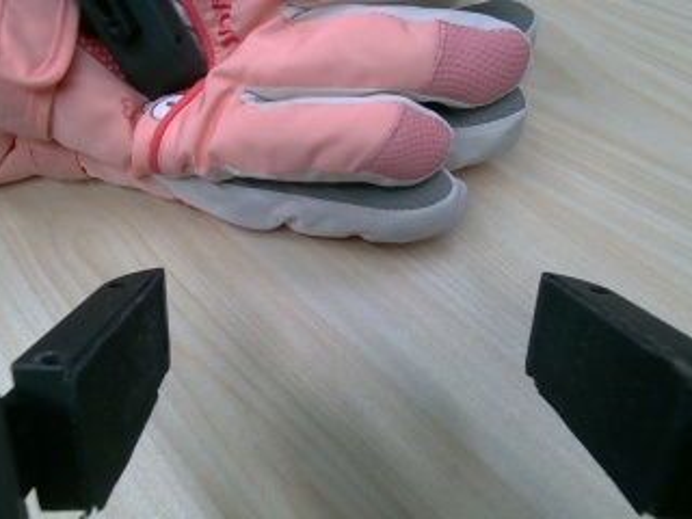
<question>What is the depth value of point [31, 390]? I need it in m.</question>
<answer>About 0.058 m.</answer>
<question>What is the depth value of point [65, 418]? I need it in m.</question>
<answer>About 0.058 m.</answer>
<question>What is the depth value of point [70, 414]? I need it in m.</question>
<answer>About 0.058 m.</answer>
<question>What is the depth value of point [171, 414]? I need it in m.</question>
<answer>About 0.129 m.</answer>
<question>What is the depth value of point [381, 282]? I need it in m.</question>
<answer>About 0.148 m.</answer>
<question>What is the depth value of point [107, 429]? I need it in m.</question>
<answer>About 0.067 m.</answer>
